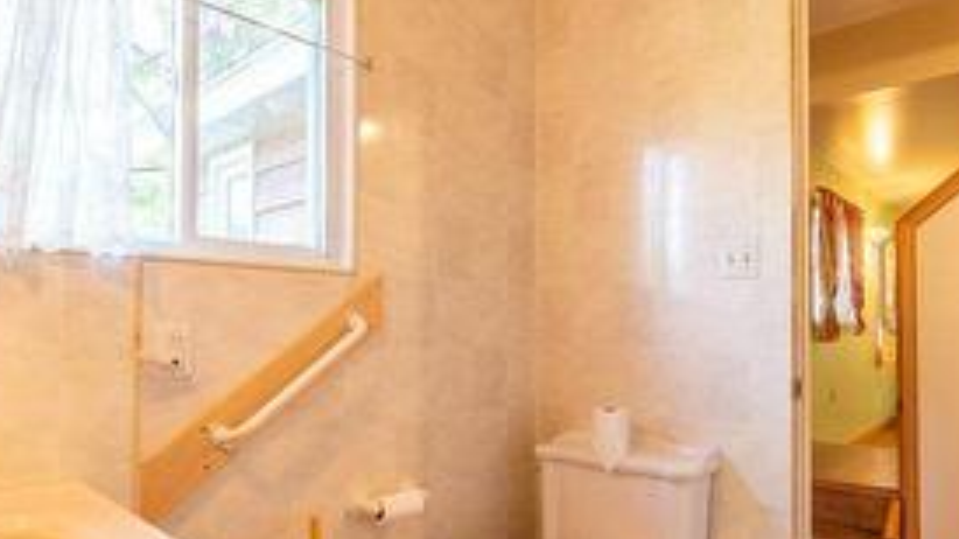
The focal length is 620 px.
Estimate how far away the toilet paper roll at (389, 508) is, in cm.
159.0
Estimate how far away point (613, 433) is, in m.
1.738
